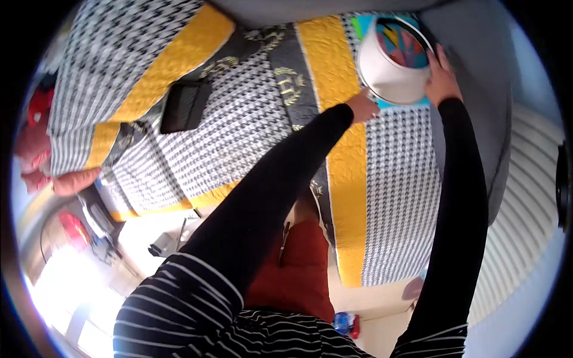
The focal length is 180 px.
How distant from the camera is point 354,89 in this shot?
0.480m

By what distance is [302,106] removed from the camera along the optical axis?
0.525 m

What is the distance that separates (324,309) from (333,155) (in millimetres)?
487

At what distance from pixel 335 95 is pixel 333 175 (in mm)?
267

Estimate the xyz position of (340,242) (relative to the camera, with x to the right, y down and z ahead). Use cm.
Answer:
(22.5, 25.2, 77.7)

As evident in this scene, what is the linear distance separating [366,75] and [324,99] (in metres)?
0.149

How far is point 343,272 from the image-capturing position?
0.907 meters

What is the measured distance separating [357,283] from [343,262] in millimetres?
241

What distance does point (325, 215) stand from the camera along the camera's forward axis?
718mm

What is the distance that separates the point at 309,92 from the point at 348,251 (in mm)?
696

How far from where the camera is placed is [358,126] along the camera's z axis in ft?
1.724

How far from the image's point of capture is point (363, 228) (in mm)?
712

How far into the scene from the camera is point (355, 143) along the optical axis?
557 millimetres

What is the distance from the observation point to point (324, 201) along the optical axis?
0.687 metres

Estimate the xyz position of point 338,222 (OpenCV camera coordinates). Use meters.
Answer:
(0.196, 0.147, 0.721)

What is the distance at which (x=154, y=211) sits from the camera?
80.9cm

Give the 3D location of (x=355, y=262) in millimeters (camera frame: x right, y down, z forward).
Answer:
(329, 382, 825)
